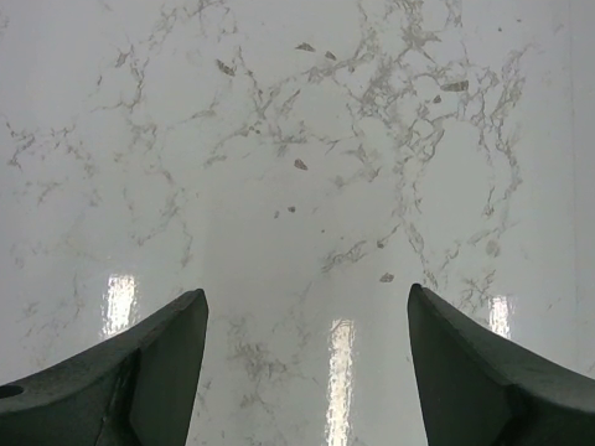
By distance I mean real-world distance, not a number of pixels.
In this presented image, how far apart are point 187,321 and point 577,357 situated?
1.208 feet

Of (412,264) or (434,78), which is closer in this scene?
(412,264)

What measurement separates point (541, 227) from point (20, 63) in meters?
0.402

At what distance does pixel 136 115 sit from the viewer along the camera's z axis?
33.6cm

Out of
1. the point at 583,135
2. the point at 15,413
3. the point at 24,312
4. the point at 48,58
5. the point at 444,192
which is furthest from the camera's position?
the point at 583,135

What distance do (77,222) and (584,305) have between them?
391mm

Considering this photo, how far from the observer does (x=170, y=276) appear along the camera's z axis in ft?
1.065

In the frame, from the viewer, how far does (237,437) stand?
0.317 meters

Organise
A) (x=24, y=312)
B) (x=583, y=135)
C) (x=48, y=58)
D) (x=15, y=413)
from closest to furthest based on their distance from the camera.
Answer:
(x=15, y=413)
(x=24, y=312)
(x=48, y=58)
(x=583, y=135)

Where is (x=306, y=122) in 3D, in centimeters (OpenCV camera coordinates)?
(0.7, -7.4, 36.1)

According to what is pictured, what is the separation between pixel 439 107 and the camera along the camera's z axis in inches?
15.21

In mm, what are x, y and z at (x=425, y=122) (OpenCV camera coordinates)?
(101, -79, 382)

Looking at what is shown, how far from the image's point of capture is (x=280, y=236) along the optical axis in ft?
1.129

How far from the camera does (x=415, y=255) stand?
363mm

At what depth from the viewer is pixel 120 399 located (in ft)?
0.271

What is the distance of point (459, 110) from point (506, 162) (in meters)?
0.057

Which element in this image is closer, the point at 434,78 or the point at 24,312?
the point at 24,312

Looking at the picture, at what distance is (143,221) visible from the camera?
32.6 centimetres

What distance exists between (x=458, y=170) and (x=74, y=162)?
279 mm

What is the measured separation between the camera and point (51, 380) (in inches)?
3.15

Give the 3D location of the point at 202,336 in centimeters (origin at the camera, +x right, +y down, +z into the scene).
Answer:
(-2.8, 3.3, 14.3)

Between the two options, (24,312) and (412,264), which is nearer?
(24,312)

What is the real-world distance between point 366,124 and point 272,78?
7.8 centimetres
